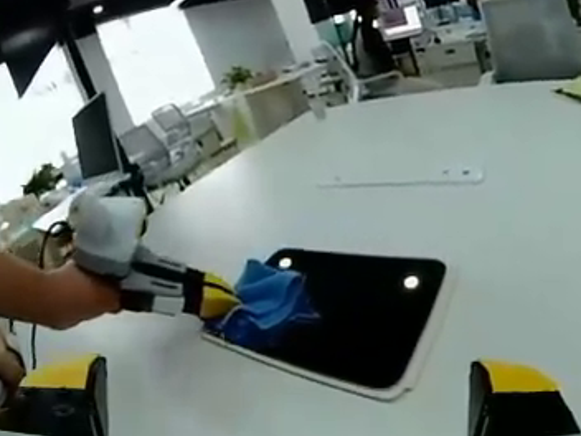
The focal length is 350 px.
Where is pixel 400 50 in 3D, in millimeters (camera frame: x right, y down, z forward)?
(1025, -1524, 2818)

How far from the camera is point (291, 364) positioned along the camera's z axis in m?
0.28

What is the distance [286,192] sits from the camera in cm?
64.7

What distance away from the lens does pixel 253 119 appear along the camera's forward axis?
13.200ft

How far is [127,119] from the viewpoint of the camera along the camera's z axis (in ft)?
14.29

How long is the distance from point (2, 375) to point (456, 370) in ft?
3.69

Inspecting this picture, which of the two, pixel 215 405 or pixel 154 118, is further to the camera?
pixel 154 118

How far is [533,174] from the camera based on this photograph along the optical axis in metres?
0.40

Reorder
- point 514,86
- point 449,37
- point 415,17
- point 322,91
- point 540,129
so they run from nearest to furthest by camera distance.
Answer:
point 540,129 < point 514,86 < point 449,37 < point 415,17 < point 322,91

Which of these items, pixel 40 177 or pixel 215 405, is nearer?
pixel 215 405

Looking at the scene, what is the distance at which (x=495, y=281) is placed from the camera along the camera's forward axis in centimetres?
27.8

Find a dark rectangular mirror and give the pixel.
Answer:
(358,308)

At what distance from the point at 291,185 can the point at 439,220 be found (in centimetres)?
33.1

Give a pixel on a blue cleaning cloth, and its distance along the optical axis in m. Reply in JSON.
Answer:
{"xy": [263, 299], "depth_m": 0.353}

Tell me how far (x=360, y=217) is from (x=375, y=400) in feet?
0.93

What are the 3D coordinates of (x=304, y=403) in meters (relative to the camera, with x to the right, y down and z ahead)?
(0.012, 0.146, 0.245)

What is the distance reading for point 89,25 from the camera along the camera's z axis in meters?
3.80

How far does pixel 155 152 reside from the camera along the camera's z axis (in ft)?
11.27

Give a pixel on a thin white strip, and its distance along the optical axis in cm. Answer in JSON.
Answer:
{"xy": [406, 177], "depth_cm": 52.6}

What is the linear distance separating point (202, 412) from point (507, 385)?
263 millimetres
